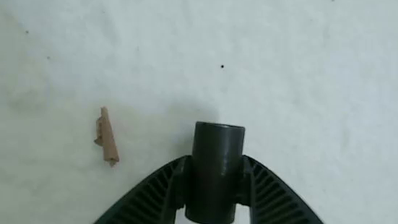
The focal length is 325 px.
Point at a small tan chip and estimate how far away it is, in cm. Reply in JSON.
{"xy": [107, 137], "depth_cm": 12.5}
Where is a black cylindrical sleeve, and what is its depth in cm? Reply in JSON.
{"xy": [218, 142], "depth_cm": 11.3}
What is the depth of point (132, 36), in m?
0.123
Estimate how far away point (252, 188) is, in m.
0.104
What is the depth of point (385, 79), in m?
0.134
